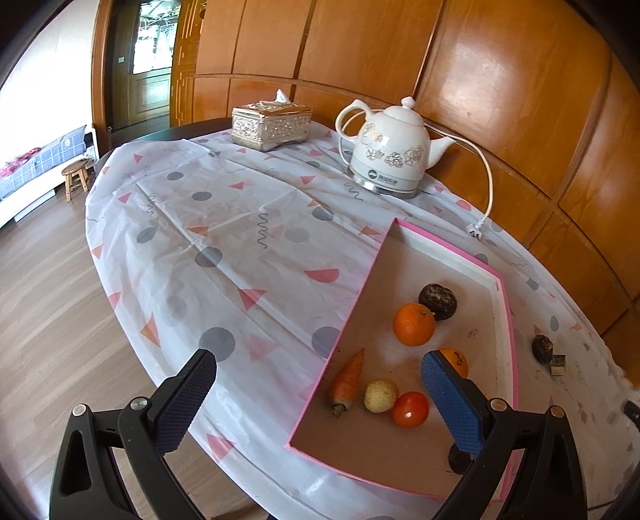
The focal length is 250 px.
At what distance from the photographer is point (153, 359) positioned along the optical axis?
0.605ft

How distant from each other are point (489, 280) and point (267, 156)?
1.549 ft

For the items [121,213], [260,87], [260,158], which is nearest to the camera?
[121,213]

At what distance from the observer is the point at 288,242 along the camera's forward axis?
0.29 m

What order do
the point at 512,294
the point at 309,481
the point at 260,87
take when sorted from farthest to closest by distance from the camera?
the point at 260,87 > the point at 512,294 > the point at 309,481

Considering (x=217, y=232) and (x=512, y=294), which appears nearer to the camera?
(x=217, y=232)

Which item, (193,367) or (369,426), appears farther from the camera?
(369,426)

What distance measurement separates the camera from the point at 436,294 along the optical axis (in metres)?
0.24

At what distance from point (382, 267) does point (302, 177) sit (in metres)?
0.24

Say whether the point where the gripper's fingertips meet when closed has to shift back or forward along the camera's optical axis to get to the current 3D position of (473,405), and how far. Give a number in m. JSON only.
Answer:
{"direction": "back", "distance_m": 0.067}

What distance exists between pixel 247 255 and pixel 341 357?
14.7 centimetres

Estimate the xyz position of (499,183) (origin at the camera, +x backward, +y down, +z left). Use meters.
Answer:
(-0.402, -0.209, -0.400)

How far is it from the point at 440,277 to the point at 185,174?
452mm

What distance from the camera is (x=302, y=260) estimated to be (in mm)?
274

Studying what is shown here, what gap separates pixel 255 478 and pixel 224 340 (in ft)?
0.38

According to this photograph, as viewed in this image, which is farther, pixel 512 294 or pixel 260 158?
pixel 260 158

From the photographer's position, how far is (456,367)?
169mm

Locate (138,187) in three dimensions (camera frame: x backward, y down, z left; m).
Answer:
(-0.321, -0.159, 0.312)

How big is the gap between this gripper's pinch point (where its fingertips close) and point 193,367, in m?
0.07

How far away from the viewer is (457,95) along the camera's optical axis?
0.36 metres

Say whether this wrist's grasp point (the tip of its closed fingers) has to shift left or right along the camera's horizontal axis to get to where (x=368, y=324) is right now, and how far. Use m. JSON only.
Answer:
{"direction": "right", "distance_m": 0.047}

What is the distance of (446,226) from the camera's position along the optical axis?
0.37 metres

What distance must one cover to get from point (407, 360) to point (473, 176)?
466 millimetres

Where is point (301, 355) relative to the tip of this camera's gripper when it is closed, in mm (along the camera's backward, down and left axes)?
(-63, 28, 14)

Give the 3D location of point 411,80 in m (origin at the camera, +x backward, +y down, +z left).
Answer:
(-0.404, -0.463, -0.219)

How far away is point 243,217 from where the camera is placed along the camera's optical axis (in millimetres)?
307

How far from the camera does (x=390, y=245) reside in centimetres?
31.9
